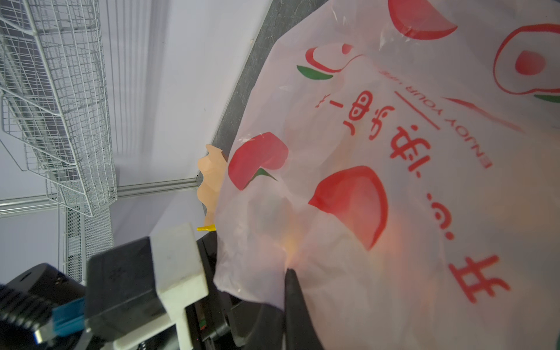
From where the picture was taken, the spot at pixel (x=176, y=207) is about 81.2 centimetres away.
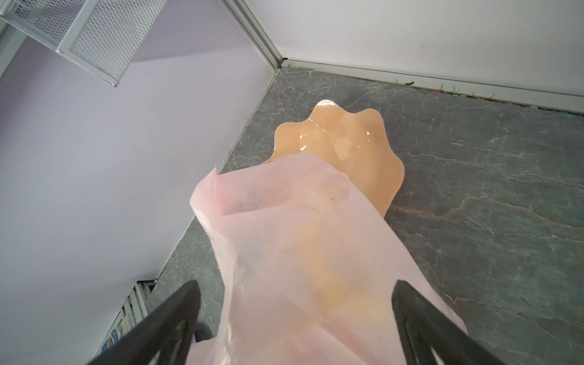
From where the picture was taken, the spot at pixel (x=238, y=61) is about 55.3 centimetres away.
